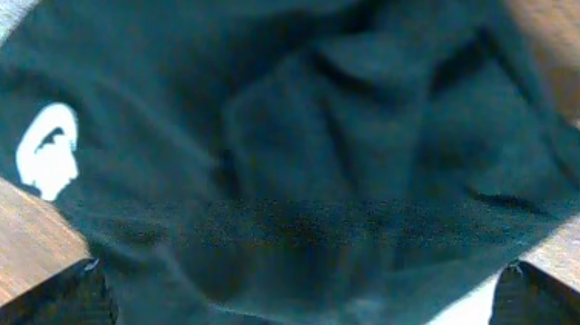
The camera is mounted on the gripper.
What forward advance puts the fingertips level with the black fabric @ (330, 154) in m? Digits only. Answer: 0.052
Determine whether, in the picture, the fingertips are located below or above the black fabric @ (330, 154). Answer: below
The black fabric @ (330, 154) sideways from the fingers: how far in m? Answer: right 0.008
